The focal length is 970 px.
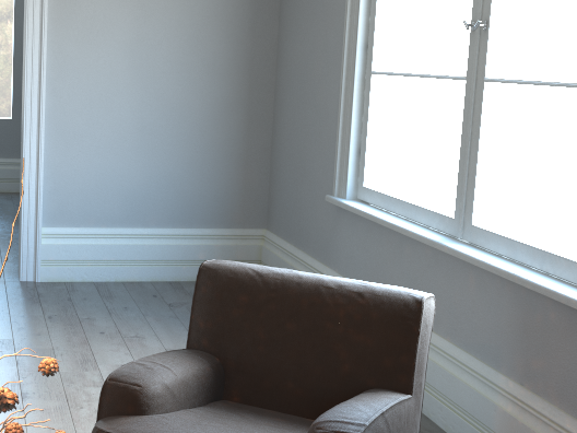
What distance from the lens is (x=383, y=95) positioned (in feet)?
17.2

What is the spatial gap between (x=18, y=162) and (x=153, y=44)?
424 cm

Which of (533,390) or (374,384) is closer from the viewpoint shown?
(374,384)

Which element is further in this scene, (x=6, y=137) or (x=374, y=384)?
(x=6, y=137)

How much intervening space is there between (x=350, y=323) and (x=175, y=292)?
10.5 feet

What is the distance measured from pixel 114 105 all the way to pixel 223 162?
831mm

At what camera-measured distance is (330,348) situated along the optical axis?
123 inches

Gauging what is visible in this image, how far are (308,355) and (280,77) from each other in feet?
11.6

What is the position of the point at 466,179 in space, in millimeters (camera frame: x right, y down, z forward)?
(736, -154, 4143)

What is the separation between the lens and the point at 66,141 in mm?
6133

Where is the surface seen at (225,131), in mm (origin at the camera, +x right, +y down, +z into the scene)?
(-420, -566, 6458)

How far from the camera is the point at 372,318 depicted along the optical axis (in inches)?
121

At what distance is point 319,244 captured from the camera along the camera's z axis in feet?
18.7

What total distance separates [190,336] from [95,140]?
3142mm

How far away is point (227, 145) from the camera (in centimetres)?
648

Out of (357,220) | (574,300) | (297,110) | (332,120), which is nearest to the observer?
(574,300)

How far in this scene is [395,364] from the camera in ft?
9.98

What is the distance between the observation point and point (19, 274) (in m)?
6.24

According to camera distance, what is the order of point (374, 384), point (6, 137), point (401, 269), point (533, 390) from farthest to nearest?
point (6, 137)
point (401, 269)
point (533, 390)
point (374, 384)

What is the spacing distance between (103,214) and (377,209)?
2.12m

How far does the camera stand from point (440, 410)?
4.19 metres

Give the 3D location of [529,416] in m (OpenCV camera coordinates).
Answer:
(0.86, 0.71, 3.60)

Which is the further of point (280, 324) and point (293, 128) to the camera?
point (293, 128)
